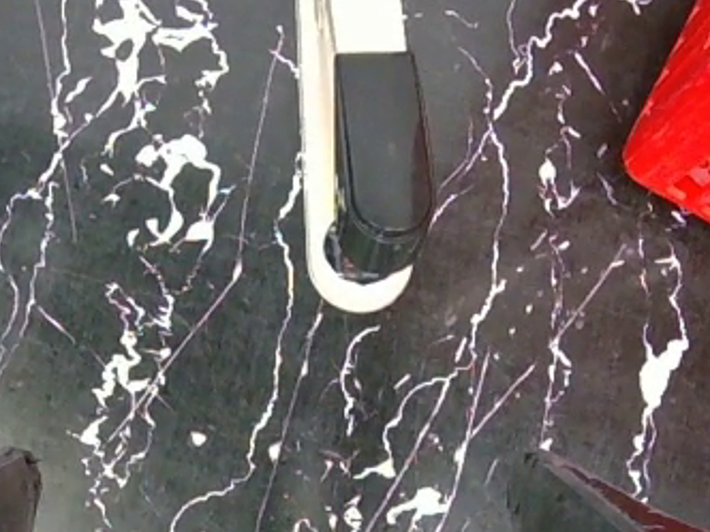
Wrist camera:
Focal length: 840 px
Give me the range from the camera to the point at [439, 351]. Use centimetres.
30.4 centimetres.

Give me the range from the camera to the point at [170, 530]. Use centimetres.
27.4 centimetres.

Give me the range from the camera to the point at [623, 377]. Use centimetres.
31.2 centimetres.

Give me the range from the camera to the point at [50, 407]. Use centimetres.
27.8 centimetres.

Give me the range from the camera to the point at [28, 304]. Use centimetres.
28.5 centimetres.

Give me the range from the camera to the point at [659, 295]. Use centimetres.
32.1 centimetres.

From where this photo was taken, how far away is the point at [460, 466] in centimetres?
29.5 centimetres.

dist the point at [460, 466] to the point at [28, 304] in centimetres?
16.2 centimetres.

